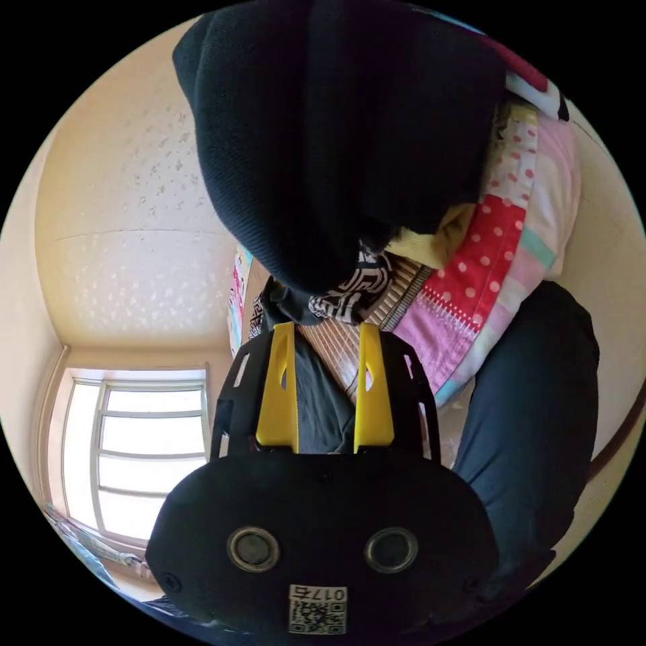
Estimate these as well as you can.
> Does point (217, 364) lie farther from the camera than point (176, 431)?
yes
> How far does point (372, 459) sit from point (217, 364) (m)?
about 2.42 meters
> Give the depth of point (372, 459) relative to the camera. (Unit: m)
about 0.05 meters
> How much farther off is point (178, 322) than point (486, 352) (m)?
about 1.64 meters
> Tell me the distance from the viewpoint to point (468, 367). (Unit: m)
about 0.16 meters
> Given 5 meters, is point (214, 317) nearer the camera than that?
yes
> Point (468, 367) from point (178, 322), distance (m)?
about 2.44 meters
